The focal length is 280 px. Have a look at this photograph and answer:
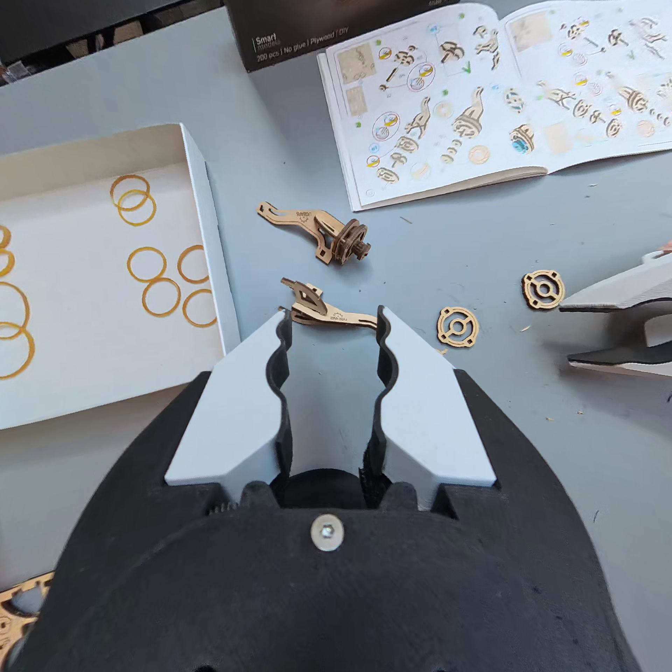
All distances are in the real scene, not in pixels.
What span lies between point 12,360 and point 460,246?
32.8 centimetres

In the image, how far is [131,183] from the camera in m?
0.214

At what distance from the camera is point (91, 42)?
238 mm

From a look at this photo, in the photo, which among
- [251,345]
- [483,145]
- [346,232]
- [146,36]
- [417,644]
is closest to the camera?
[417,644]

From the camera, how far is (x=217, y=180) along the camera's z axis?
217mm

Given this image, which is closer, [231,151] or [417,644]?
[417,644]

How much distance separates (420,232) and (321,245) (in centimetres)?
7.6

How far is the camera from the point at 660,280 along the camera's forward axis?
0.464ft

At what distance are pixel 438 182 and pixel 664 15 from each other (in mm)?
255

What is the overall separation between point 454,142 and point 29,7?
369 millimetres

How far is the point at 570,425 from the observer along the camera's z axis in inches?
7.59

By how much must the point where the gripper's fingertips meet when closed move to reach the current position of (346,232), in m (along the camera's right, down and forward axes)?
(0.007, -0.053, 0.030)

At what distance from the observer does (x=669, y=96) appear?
0.225 metres

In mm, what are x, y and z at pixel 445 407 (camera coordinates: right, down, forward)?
(31, 20, 79)

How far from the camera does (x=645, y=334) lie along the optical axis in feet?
0.659

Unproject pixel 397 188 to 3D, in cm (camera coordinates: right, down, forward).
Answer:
(4.6, -11.0, 21.0)

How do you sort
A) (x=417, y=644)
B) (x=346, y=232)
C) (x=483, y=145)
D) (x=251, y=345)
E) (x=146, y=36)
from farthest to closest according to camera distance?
(x=146, y=36)
(x=483, y=145)
(x=346, y=232)
(x=251, y=345)
(x=417, y=644)

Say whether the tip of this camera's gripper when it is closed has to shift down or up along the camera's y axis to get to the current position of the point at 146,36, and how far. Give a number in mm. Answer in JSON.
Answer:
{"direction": "up", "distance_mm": 234}

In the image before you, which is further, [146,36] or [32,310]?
[146,36]

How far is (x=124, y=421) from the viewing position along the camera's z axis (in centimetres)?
19.2

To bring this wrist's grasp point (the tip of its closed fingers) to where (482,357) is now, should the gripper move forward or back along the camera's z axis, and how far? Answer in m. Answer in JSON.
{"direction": "forward", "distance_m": 0.047}

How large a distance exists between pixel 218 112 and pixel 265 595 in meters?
0.296

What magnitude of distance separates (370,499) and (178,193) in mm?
256

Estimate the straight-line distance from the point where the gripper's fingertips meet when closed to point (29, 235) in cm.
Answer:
24.1

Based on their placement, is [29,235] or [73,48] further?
[73,48]

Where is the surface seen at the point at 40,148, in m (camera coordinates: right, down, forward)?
(-0.191, -0.121, 0.182)

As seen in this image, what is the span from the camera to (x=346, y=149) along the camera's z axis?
21.9 cm
